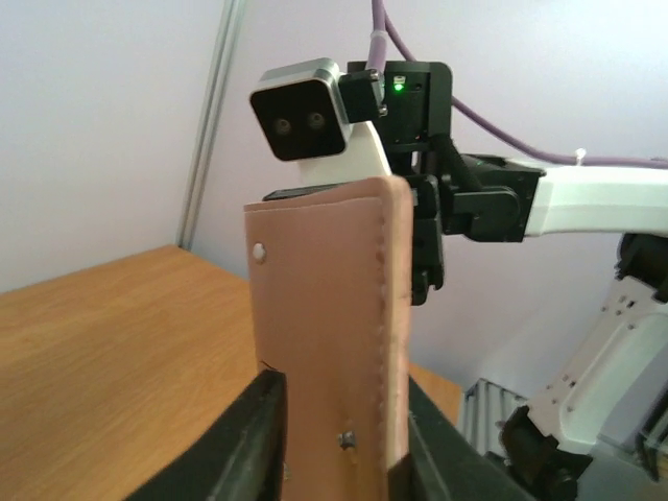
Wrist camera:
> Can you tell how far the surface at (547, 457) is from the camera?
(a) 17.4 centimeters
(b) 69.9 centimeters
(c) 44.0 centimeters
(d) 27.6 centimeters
c
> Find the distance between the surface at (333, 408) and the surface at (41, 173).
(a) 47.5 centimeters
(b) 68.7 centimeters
b
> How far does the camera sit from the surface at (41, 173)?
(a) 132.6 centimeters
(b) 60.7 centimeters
b
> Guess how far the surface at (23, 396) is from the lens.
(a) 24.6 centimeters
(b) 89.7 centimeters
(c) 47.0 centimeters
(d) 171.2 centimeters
c
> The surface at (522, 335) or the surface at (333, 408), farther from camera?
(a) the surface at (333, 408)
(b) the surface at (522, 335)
b
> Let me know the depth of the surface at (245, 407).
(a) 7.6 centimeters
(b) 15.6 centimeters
a
